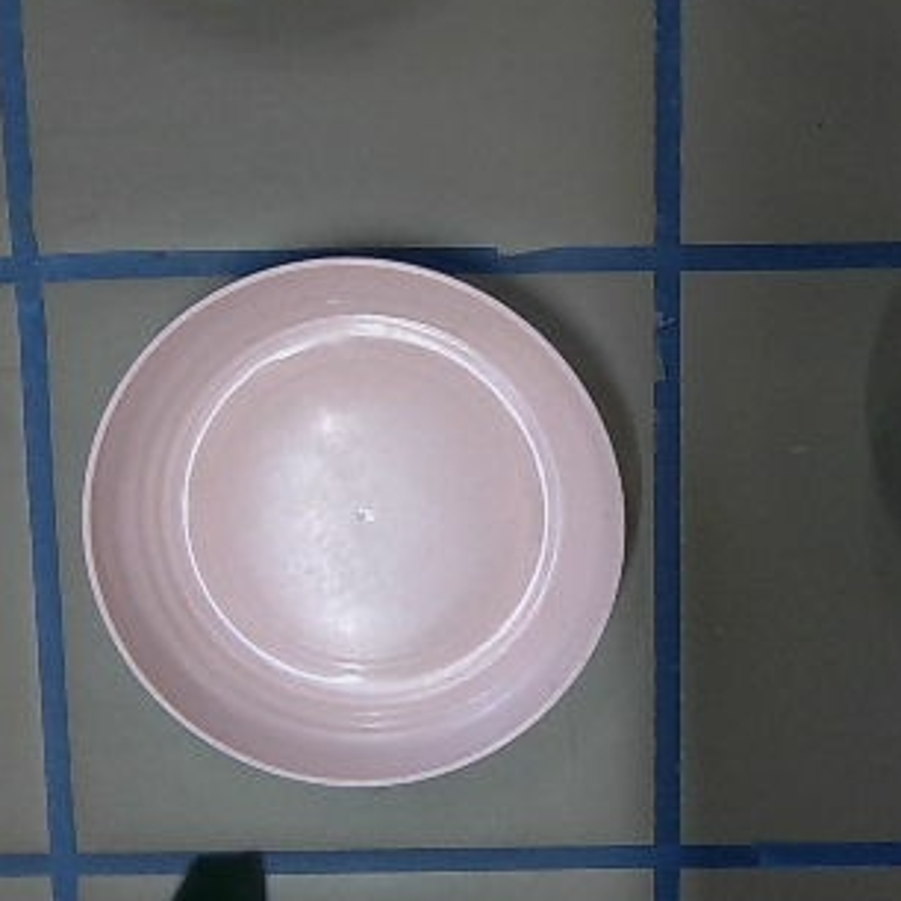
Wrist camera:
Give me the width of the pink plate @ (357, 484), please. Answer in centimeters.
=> 20.7 cm
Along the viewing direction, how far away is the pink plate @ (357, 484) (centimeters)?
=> 53.2 cm
